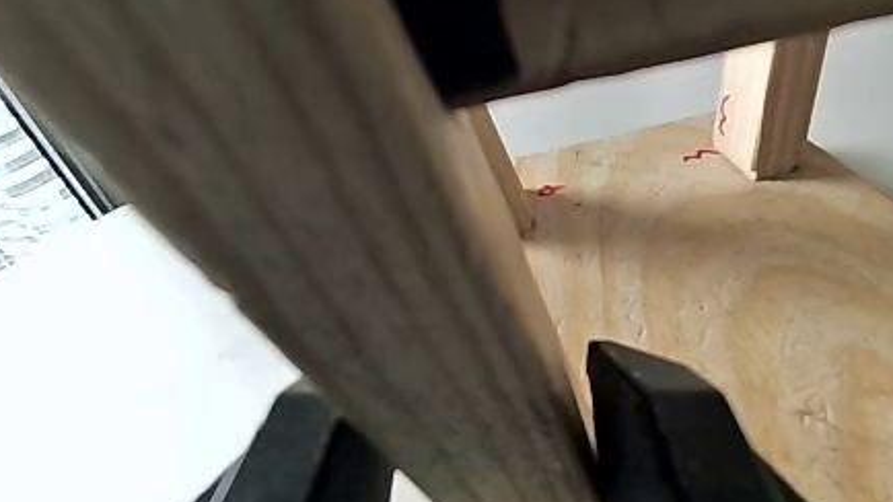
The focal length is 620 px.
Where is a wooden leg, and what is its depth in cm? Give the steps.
Location: (770, 79)
Edge pixels: (723, 92), (812, 110)
Span in pixels = sqrt((812 - 723)^2 + (110 - 92)^2) = 91 px
True span: about 3.3 cm
Distance = focal length * true span / span in pixels = 620 * 3.3 / 91 = 22.5 cm
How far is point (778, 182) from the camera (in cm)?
23.5
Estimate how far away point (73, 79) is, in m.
0.040
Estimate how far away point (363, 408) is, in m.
0.063
